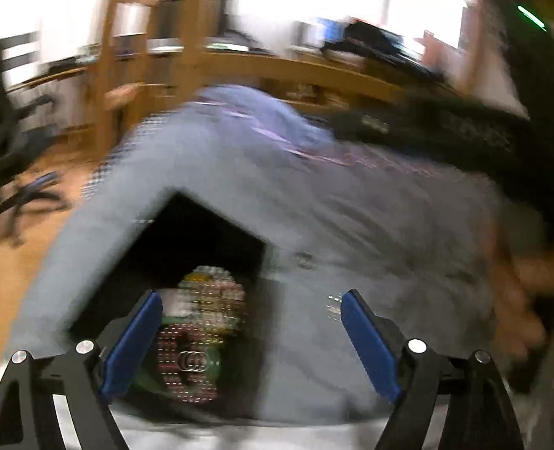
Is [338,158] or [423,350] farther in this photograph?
[338,158]

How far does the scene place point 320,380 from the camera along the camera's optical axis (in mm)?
203

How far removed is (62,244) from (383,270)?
39.7 centimetres

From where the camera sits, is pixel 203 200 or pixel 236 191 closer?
pixel 203 200

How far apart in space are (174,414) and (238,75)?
2.716ft

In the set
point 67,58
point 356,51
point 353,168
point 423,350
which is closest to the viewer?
point 423,350

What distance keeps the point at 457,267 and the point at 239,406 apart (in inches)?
14.57

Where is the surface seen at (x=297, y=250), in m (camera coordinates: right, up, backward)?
(0.027, -0.032, -0.332)

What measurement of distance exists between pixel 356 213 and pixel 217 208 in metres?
0.216

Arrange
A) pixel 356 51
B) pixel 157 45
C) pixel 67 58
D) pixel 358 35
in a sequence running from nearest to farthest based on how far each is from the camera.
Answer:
1. pixel 356 51
2. pixel 358 35
3. pixel 67 58
4. pixel 157 45

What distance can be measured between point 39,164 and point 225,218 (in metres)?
2.156

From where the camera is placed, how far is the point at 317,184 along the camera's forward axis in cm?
44.5

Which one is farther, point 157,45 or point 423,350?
point 157,45

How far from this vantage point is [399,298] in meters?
0.298

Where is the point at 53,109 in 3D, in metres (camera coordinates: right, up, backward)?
(-1.172, 0.637, -0.884)

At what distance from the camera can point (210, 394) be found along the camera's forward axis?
0.172m

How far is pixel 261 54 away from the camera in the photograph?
136.7cm

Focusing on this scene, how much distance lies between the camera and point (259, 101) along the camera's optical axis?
1.755 feet

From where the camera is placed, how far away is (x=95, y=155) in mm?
471

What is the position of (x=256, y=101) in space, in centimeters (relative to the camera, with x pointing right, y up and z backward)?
(-4.0, 27.6, -52.9)

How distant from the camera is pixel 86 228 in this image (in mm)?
222

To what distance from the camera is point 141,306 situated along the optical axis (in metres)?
0.093

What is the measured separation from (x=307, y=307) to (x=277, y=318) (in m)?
0.038
